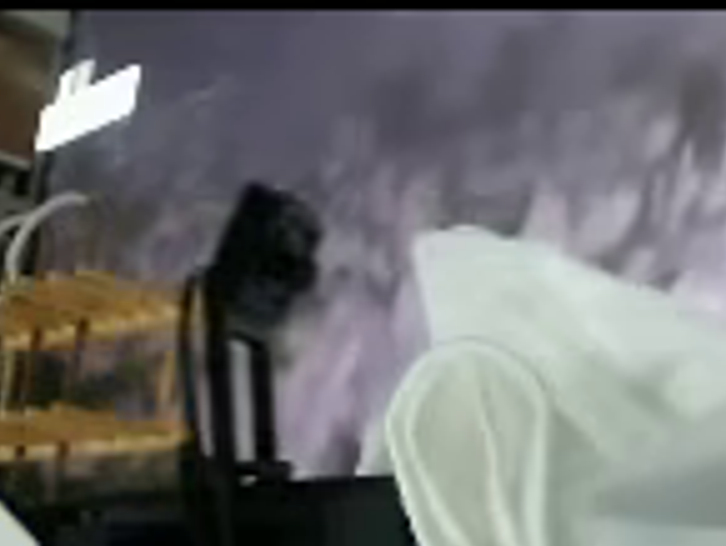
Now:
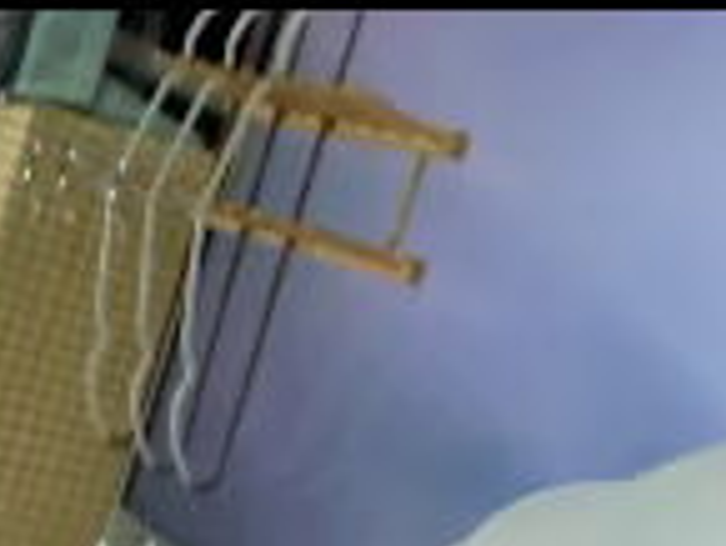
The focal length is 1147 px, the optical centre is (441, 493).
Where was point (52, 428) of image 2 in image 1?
out of view
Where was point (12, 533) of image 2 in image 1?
out of view
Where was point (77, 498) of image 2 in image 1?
out of view
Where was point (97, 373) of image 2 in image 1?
out of view
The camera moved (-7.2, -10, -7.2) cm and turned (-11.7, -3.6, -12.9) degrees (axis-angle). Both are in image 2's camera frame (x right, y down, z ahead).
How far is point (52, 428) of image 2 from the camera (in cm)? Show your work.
Match in image 1: out of view, so can't triangulate
Depth by eye ≈ 98.7 cm
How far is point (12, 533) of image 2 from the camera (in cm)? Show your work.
Match in image 1: out of view, so can't triangulate
Depth by eye ≈ 99.5 cm
